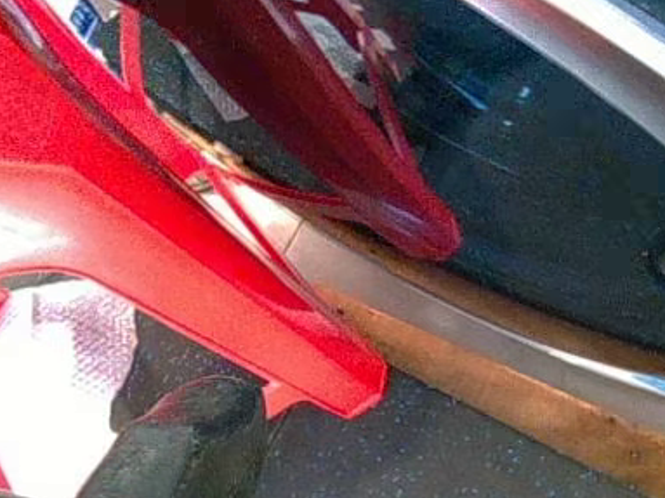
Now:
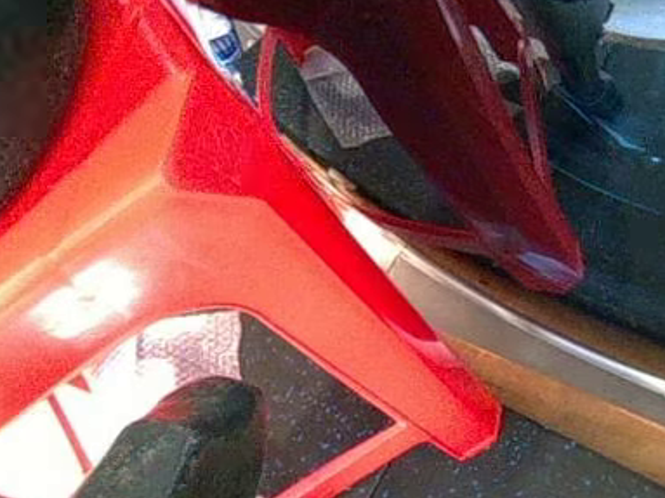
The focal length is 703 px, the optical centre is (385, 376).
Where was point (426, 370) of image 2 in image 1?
[296, 336]
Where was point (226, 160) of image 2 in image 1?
[26, 129]
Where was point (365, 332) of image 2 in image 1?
[216, 295]
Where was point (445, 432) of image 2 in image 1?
[326, 392]
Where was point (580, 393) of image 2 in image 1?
[467, 352]
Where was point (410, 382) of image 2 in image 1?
[276, 343]
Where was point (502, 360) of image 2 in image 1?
[394, 321]
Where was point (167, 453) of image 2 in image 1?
on the gripper
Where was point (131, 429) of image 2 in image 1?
on the gripper
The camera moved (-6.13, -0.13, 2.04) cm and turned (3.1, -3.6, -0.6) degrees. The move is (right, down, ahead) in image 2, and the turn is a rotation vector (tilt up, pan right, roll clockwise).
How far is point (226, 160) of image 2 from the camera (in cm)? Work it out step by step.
Match in image 1: (26, 129)
Lens distortion: small
Corrected for the turn = (26, 129) rotated by (-3.1, 3.6, 0.6) degrees = (88, 174)
Disparity in x = 88 − 226 = -138 px
Pixels from centre = 88 − 385 = -297 px
Depth = (focal length × move right − pixels from centre × move ahead) / disparity = (703 × (-6.13) − (-297) × 2.04) / (-138) = (-4309.39 − (-605.88)) / (-138) = -3703.51 / (-138) = 26.8 cm
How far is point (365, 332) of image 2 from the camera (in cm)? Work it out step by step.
Match in image 1: (216, 295)
Lens distortion: small
Corrected for the turn = (216, 295) rotated by (-3.1, 3.6, 0.6) degrees = (263, 333)
Disparity in x = 263 − 365 = -102 px
Pixels from centre = 263 − 385 = -122 px
Depth = (focal length × move right − pixels from centre × move ahead) / disparity = (703 × (-6.13) − (-122) × 2.04) / (-102) = (-4309.39 − (-248.88)) / (-102) = -4060.51 / (-102) = 39.8 cm
